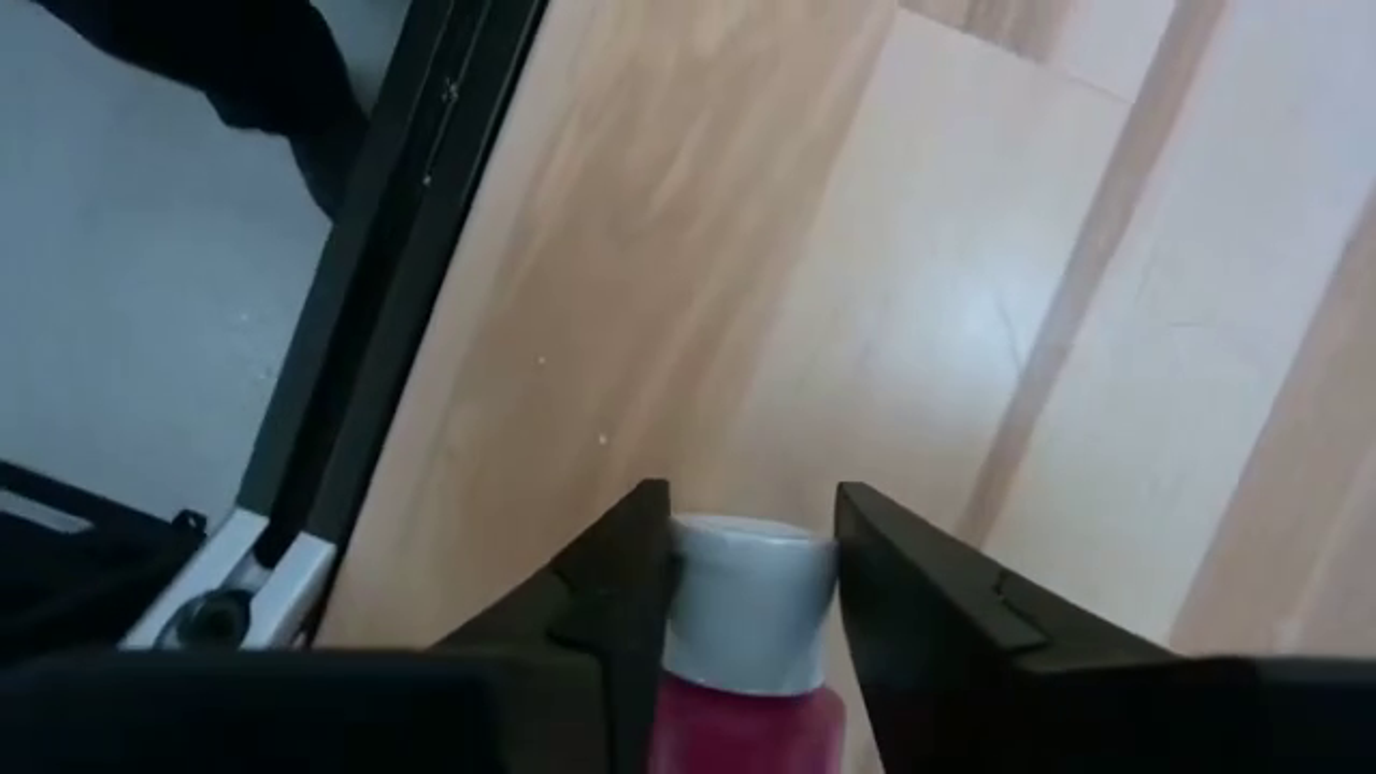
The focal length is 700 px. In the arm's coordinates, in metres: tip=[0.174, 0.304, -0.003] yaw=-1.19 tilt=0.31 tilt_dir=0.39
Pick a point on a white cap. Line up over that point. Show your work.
White cap: pixel (753, 598)
Going straight down, the gripper lands at: (756, 509)
Error right in the picture ≈ -0.002 m
Error up in the picture ≈ -0.007 m
Picture right, in the arm's axes = (cos(yaw), sin(yaw)) = (cos(-1.19), sin(-1.19)) = (0.372, -0.928)
Picture up, in the arm's axes = (-sin(yaw), cos(yaw)) = (0.928, 0.372)
Move = error right × picture right + error up × picture up = -0.002 × (0.372, -0.928) + (-0.007) × (0.928, 0.372) = (-0.007, -0.001) m
Goal = tip + move = (0.174, 0.304) + (-0.007, -0.001) = (0.167, 0.303) m
Length of the move = √((-0.007)² + (-0.001)²) = 0.007 m
Lined up to begin with (within 0.02 m)? 0.007 < 0.02, so yes
